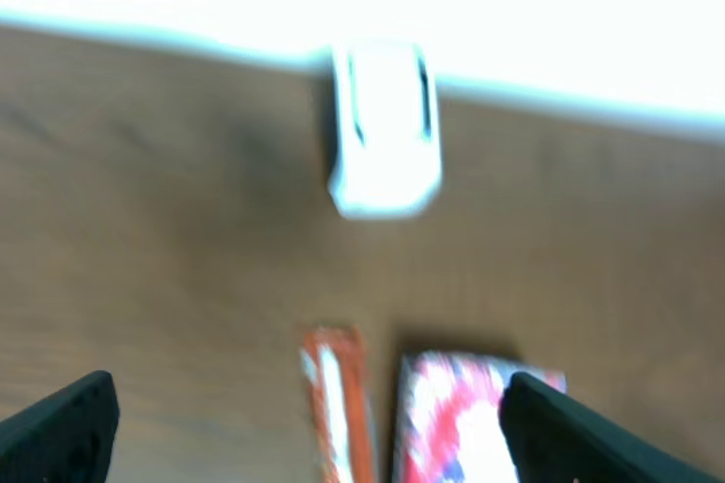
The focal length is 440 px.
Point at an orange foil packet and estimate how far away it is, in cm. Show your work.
Pixel: (333, 348)
Endpoints: (313, 408), (368, 402)
Size in the image = √((368 − 313)² + (408 − 402)²) = 55 px
Real size ≈ 4.5 cm
Distance = focal length × real size / size in the image = 440 × 4.5 / 55 = 36.0 cm
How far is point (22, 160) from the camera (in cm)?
34.8
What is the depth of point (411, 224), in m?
0.42
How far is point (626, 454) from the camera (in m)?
0.06
